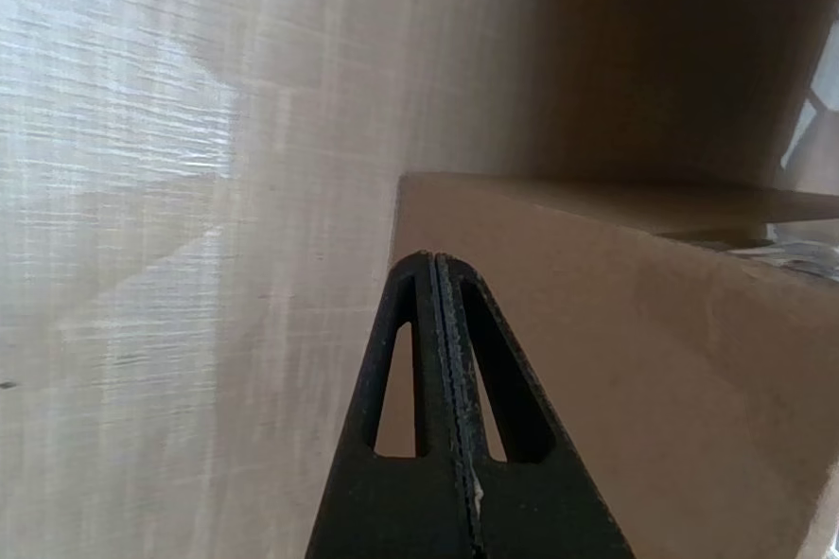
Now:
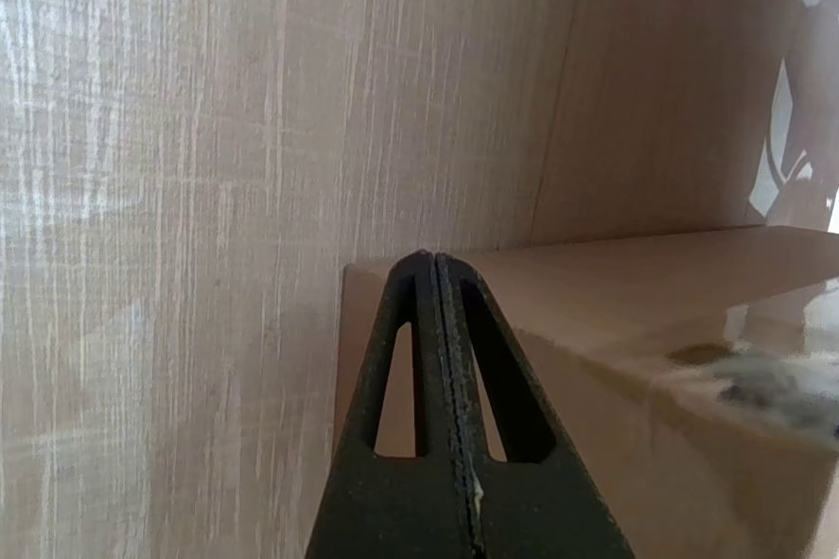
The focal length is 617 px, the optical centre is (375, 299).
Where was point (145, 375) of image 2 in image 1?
[202, 271]
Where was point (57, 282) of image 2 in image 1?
[127, 170]
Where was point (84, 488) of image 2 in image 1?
[142, 377]
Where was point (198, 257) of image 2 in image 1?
[256, 160]
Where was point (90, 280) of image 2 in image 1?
[156, 172]
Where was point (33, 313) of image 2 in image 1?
[104, 199]
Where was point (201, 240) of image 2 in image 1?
[260, 144]
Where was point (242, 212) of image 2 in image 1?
[299, 119]
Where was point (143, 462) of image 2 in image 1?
[196, 358]
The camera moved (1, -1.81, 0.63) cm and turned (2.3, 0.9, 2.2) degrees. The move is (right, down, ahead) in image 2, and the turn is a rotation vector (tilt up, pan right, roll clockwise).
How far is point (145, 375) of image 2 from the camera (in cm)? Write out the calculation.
In image 1: (202, 271)
Lens distortion: small
With the camera's turn undone = (202, 271) rotated by (-2.3, -0.9, -2.2) degrees = (191, 303)
Parallax in y = 303 - 375 = -72 px
Pixels from centre = 303 - 299 = 4 px
Depth = (focal length × move down - pixels from centre × move ahead) / parallax = (617 × (-1.81) - 4 × 0.63) / (-72) = (-1116.77 - 2.52) / (-72) = -1119.29 / (-72) = 15.5 cm
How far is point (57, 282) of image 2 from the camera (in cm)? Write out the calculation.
In image 1: (127, 170)
Lens distortion: small
With the camera's turn undone = (127, 170) rotated by (-2.3, -0.9, -2.2) degrees = (113, 205)
Parallax in y = 205 - 282 = -77 px
Pixels from centre = 205 - 299 = -94 px
Depth = (focal length × move down - pixels from centre × move ahead) / parallax = (617 × (-1.81) - (-94) × 0.63) / (-77) = (-1116.77 - (-59.22)) / (-77) = -1057.55 / (-77) = 13.7 cm
